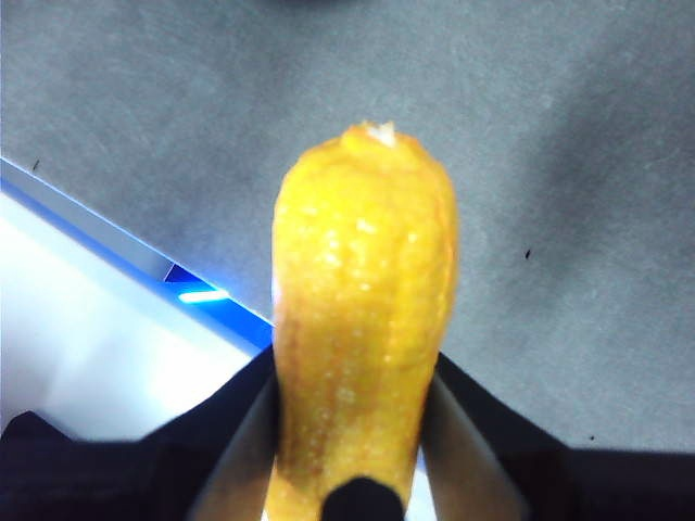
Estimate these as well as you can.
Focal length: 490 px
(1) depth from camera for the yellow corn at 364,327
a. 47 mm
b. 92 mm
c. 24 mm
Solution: b
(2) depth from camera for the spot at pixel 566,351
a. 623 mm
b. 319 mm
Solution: b
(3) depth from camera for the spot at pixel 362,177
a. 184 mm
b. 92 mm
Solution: b
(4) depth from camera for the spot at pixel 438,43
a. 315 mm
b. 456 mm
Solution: a
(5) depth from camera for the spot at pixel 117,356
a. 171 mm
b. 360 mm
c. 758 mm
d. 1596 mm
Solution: b
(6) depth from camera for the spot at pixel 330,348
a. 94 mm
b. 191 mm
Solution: a
